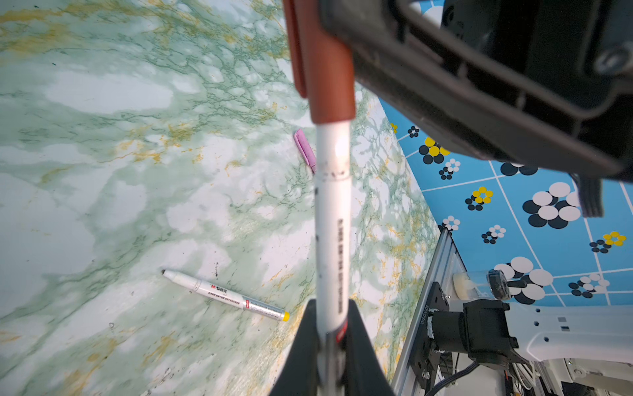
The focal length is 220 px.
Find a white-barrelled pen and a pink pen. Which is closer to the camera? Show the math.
White-barrelled pen: at (203, 287), depth ≈ 19.4 cm
Pink pen: at (300, 138), depth ≈ 33.6 cm
Comparison: 19.4 < 33.6
Closer: white-barrelled pen
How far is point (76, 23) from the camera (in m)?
0.19
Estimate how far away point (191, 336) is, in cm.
18.5
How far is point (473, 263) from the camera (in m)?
0.67
